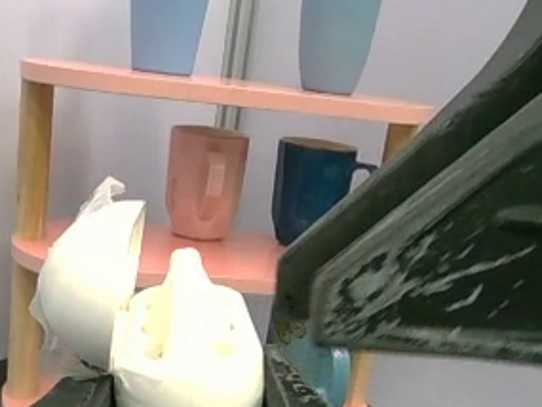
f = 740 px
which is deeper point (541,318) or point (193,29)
Point (193,29).
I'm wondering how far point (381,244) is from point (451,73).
Approx. 79.4 cm.
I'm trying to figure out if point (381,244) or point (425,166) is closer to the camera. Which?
Point (381,244).
